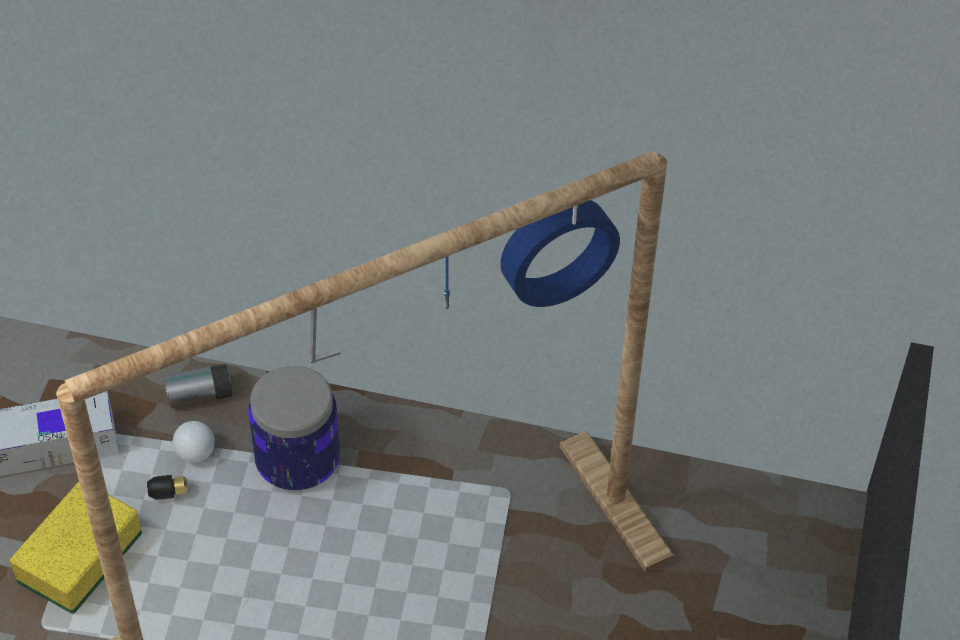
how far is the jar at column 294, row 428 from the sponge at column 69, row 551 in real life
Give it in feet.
roughly 0.8ft
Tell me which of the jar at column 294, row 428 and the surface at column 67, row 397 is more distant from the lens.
the jar at column 294, row 428
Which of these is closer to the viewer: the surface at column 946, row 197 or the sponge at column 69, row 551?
the sponge at column 69, row 551
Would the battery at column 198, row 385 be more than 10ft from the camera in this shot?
no
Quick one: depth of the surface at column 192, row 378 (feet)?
roughly 6.2ft
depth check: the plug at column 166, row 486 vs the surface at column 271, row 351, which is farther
the surface at column 271, row 351
